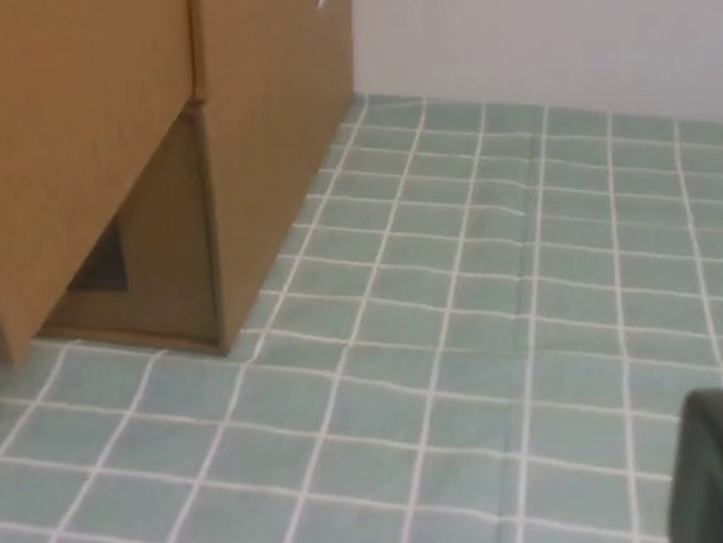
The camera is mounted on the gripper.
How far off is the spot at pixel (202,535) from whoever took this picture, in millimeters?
About 430 mm from the camera.
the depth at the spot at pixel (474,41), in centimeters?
Its depth is about 78.2 cm.
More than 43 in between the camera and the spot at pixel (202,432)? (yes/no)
no
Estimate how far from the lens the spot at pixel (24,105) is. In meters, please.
0.308 m.
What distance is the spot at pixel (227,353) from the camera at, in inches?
I'd say 21.1 in.
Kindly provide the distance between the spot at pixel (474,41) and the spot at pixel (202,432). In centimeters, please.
They're about 42.4 cm apart.
